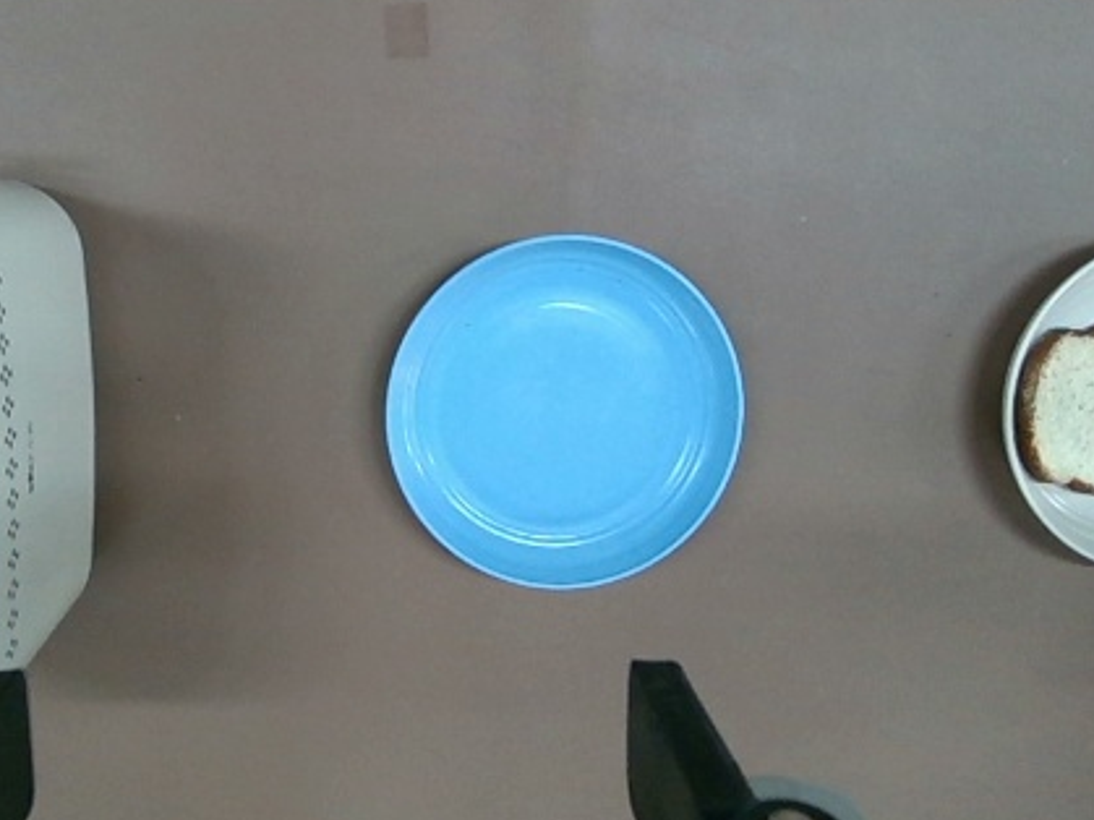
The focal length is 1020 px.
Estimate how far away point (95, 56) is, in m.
0.55
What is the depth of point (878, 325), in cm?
58.2
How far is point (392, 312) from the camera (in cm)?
57.0
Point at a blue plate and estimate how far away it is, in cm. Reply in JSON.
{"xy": [562, 398], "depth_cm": 57.2}
